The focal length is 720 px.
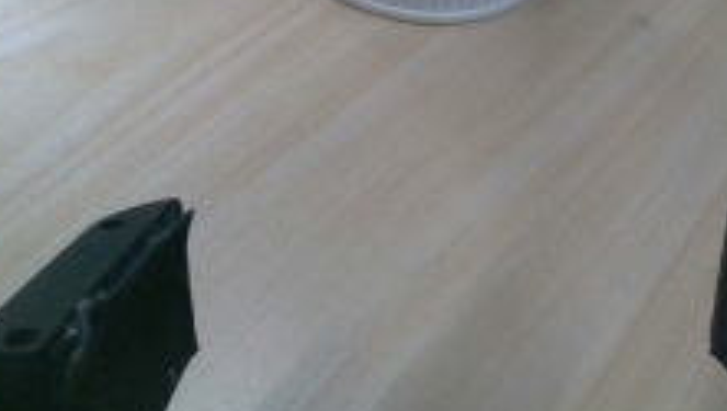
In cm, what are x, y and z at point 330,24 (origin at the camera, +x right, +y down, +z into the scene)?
(-0.9, -4.9, 19.3)

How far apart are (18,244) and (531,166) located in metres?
0.11

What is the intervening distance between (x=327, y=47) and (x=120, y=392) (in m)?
0.13

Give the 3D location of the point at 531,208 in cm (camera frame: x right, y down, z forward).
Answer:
(3.8, 0.1, 16.2)

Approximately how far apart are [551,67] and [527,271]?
66 mm

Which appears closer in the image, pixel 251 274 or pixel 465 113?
pixel 251 274

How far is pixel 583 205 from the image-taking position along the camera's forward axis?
16.3 centimetres

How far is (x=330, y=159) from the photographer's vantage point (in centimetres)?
16.5

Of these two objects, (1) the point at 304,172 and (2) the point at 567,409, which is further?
(1) the point at 304,172

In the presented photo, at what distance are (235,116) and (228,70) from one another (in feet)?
0.05

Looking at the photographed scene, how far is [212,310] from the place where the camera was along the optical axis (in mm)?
140

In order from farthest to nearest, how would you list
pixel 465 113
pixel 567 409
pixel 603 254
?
pixel 465 113, pixel 603 254, pixel 567 409

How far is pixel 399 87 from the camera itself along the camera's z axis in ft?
0.59

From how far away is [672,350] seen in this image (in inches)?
5.62

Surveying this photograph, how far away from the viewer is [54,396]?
0.06 metres

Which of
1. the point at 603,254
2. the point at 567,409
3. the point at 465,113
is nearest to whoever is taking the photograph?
the point at 567,409

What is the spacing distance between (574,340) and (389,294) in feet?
0.12

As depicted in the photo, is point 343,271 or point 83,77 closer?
point 343,271

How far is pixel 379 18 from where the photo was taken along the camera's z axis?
0.644 feet

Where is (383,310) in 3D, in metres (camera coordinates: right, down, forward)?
(0.004, 0.021, 0.143)

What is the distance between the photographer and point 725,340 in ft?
0.29

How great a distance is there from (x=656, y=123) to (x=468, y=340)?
0.08 meters

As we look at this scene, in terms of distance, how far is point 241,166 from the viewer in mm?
162
